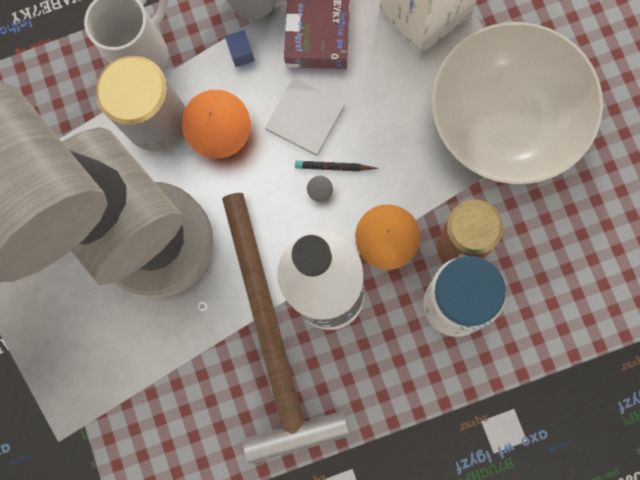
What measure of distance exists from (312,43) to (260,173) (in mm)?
157

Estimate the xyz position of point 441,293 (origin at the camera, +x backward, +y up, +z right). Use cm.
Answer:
(-78.9, -5.0, 11.3)

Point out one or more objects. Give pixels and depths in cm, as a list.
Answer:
- ball (319, 188): 92.7 cm
- tile (305, 116): 96.2 cm

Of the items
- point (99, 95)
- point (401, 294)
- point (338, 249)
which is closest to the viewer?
point (338, 249)

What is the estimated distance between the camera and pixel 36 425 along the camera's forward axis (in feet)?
5.418

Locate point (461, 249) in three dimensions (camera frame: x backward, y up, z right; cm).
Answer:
(-80.6, -0.9, 13.4)

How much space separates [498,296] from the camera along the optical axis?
0.785 metres

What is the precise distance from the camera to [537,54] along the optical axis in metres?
0.942

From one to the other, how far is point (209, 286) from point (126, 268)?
186 mm

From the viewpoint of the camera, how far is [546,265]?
929 millimetres

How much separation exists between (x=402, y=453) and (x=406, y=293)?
2.479ft

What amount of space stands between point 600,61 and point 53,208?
663mm

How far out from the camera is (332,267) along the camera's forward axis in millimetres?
679

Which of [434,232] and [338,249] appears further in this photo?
[434,232]

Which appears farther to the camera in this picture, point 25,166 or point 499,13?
point 499,13

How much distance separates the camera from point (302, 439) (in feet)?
2.909

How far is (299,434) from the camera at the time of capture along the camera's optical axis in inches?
34.95

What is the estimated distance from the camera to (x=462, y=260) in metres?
0.793
